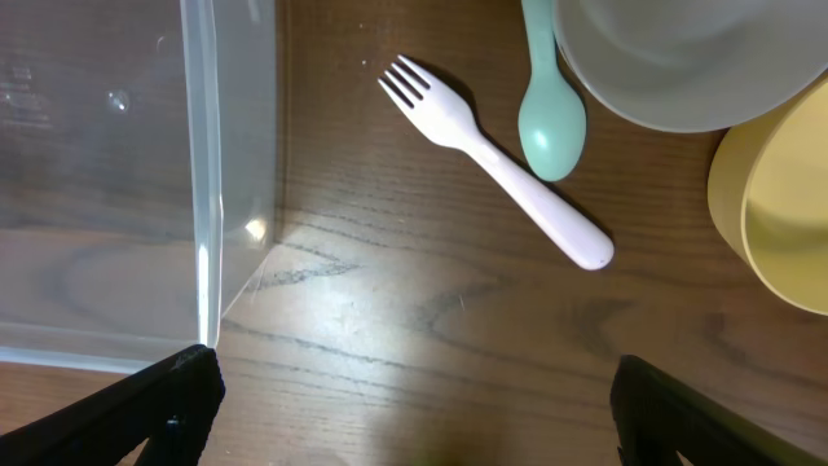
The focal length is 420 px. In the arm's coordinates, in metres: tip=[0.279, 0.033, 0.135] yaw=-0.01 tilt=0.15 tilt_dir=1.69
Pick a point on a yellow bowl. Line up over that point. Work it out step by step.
Yellow bowl: at (792, 194)
Going straight down, the gripper lands at: (416, 220)
Gap right in the image ~ 0.198 m
Gap up in the image ~ 0.019 m
Image right, in the arm's axes = (cos(yaw), sin(yaw)) = (cos(-0.01), sin(-0.01)) = (1.000, -0.010)
Image up, in the arm's axes = (-sin(yaw), cos(yaw)) = (0.010, 1.000)
Move = gap right * image right + gap up * image up = 0.198 * (1.000, -0.010) + 0.019 * (0.010, 1.000) = (0.198, 0.017) m
Goal = tip + move = (0.279, 0.033) + (0.198, 0.017) = (0.477, 0.050) m
Length of the move = sqrt(0.198**2 + 0.017**2) = 0.199 m
Lined up before moving (within 0.02 m)? 0.199 >= 0.02, so no
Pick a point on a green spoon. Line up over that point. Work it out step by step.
Green spoon: at (553, 117)
Going straight down, the gripper lands at: (416, 220)
Gap right in the image ~ 0.067 m
Gap up in the image ~ 0.058 m
Image right, in the arm's axes = (cos(yaw), sin(yaw)) = (cos(-0.01), sin(-0.01)) = (1.000, -0.010)
Image up, in the arm's axes = (-sin(yaw), cos(yaw)) = (0.010, 1.000)
Move = gap right * image right + gap up * image up = 0.067 * (1.000, -0.010) + 0.058 * (0.010, 1.000) = (0.068, 0.057) m
Goal = tip + move = (0.279, 0.033) + (0.068, 0.057) = (0.347, 0.090) m
Length of the move = sqrt(0.068**2 + 0.057**2) = 0.089 m
Lined up before moving (within 0.02 m)? 0.089 >= 0.02, so no
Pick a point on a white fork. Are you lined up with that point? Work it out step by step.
White fork: at (437, 111)
Going straight down, the gripper lands at: (416, 220)
Gap right in the image ~ 0.010 m
Gap up in the image ~ 0.060 m
Image right, in the arm's axes = (cos(yaw), sin(yaw)) = (cos(-0.01), sin(-0.01)) = (1.000, -0.010)
Image up, in the arm's axes = (-sin(yaw), cos(yaw)) = (0.010, 1.000)
Move = gap right * image right + gap up * image up = 0.010 * (1.000, -0.010) + 0.060 * (0.010, 1.000) = (0.011, 0.060) m
Goal = tip + move = (0.279, 0.033) + (0.011, 0.060) = (0.290, 0.093) m
Length of the move = sqrt(0.011**2 + 0.060**2) = 0.061 m
Lined up (within 0.02 m)? 0.061 >= 0.02, so no
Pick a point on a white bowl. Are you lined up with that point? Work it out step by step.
White bowl: at (696, 95)
Going straight down, the gripper lands at: (416, 220)
Gap right in the image ~ 0.125 m
Gap up in the image ~ 0.068 m
Image right, in the arm's axes = (cos(yaw), sin(yaw)) = (cos(-0.01), sin(-0.01)) = (1.000, -0.010)
Image up, in the arm's axes = (-sin(yaw), cos(yaw)) = (0.010, 1.000)
Move = gap right * image right + gap up * image up = 0.125 * (1.000, -0.010) + 0.068 * (0.010, 1.000) = (0.126, 0.067) m
Goal = tip + move = (0.279, 0.033) + (0.126, 0.067) = (0.405, 0.100) m
Length of the move = sqrt(0.126**2 + 0.067**2) = 0.143 m
Lined up (within 0.02 m)? 0.143 >= 0.02, so no
